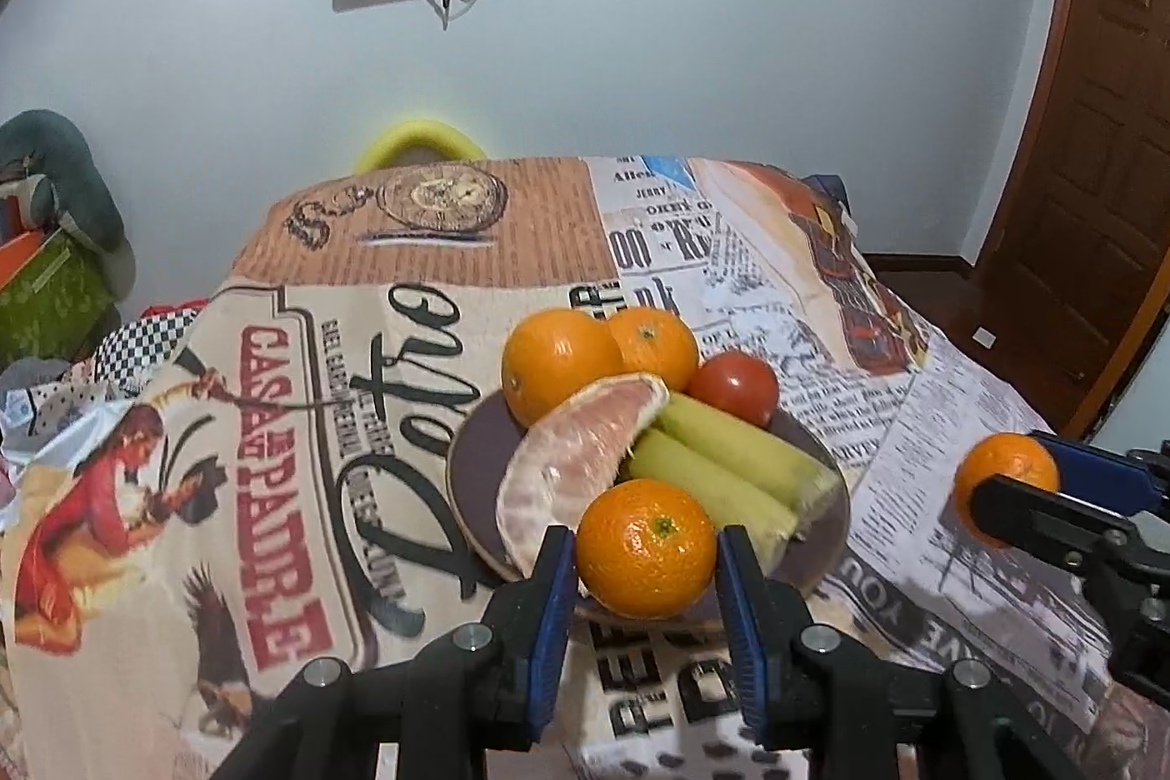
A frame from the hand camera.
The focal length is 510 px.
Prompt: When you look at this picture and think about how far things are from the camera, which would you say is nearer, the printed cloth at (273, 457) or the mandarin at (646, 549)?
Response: the mandarin

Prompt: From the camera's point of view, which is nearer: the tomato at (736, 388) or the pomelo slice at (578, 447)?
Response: the pomelo slice

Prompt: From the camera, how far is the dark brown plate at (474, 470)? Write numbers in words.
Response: twenty-two centimetres

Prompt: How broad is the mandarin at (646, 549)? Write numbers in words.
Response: three centimetres

